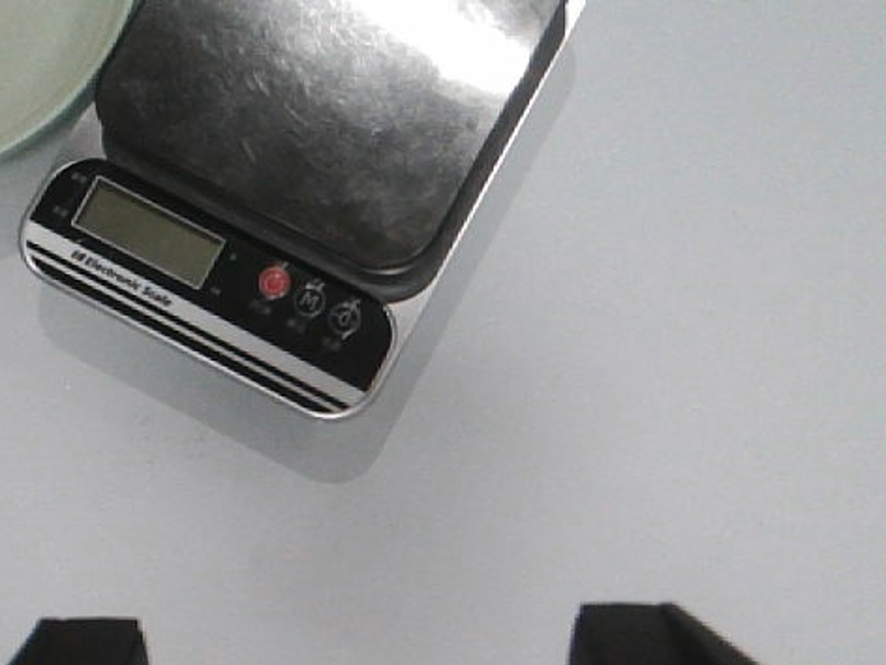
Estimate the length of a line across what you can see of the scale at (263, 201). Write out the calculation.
True size ≈ 14.1 cm
Edge pixels: (118, 43), (464, 224)
Apparent size = √((464 − 118)² + (224 − 43)²) = 390 px
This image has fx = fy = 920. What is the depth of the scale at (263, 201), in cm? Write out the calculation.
Distance from the camera = focal length × true size / apparent size = 920 × 14.1 / 390 = 33.3 cm
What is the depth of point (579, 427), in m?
0.348
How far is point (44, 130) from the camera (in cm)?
34.3
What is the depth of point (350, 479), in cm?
34.8
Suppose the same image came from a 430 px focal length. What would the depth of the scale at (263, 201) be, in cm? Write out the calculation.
Distance from the camera = focal length × true size / apparent size = 430 × 14.1 / 390 = 15.5 cm
